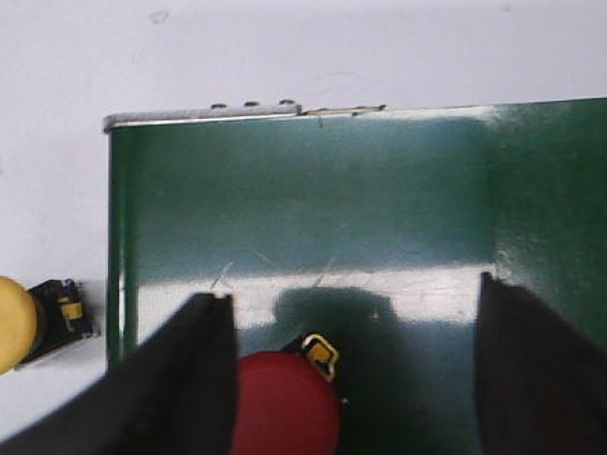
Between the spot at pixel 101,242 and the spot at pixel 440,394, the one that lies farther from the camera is the spot at pixel 101,242.
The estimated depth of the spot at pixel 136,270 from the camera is 28 centimeters.
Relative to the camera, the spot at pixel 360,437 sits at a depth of 26 centimeters.
